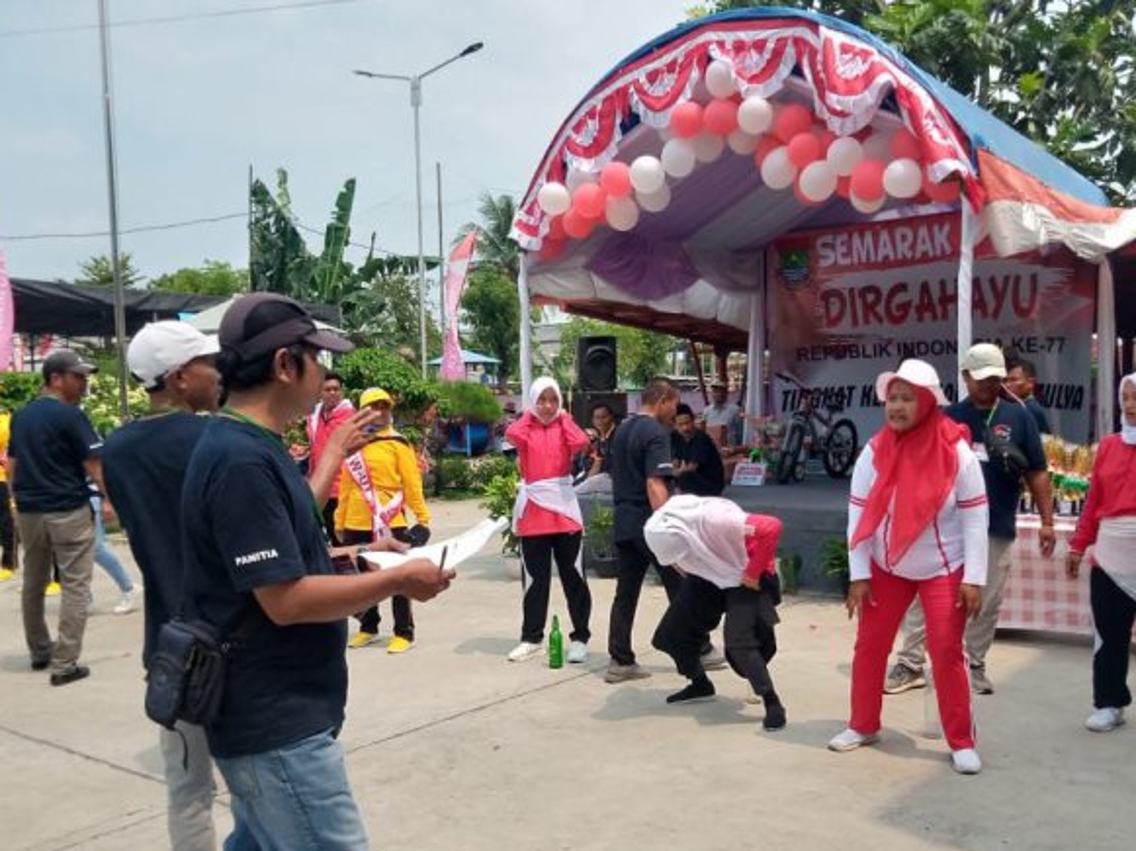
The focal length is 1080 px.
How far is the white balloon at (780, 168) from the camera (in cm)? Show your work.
Endpoints: (777, 147), (777, 190)
Real size ~ 35.0 cm
Size in the image = 190 - 147 = 43 px
Depth = focal length * real size / size in the image = 1080 * 35.0 / 43 = 879.1 cm
